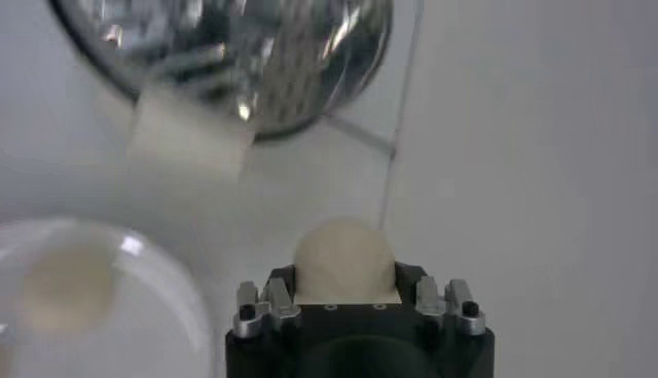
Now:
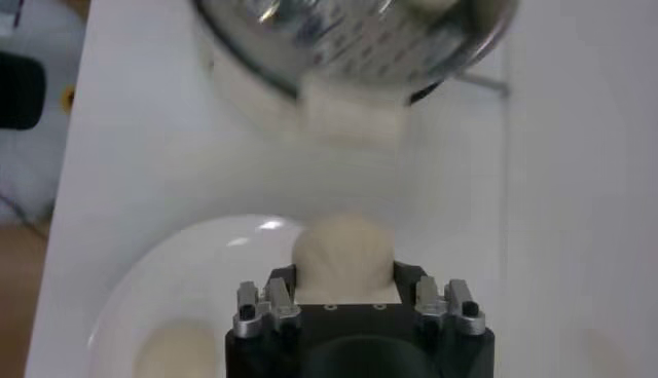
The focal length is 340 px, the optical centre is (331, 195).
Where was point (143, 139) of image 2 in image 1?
out of view
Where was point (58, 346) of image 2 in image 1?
out of view
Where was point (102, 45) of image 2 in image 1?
out of view
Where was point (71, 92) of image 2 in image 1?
out of view
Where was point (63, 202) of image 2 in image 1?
out of view
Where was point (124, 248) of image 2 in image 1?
out of view
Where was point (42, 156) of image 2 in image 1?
out of view
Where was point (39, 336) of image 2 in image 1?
out of view
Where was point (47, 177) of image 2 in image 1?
out of view
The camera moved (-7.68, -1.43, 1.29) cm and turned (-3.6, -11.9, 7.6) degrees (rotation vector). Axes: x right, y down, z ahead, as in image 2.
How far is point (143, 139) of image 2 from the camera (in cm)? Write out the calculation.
Same point in image 1: out of view, so can't triangulate
Depth ≈ 36.5 cm
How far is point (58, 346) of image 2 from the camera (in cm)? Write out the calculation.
Same point in image 1: out of view, so can't triangulate
Depth ≈ 33.0 cm
